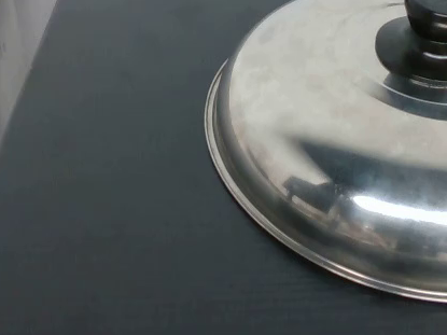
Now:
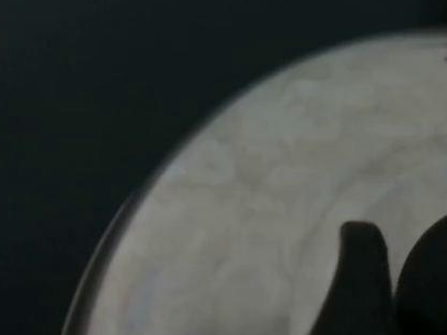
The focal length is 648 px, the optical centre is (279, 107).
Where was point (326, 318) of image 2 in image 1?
on the gripper
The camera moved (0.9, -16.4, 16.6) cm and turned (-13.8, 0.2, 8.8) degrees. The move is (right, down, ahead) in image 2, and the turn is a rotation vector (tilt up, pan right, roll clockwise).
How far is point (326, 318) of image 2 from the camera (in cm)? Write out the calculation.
In image 1: it moves with the camera, so can't triangulate
Estimated depth ≈ 8.0 cm
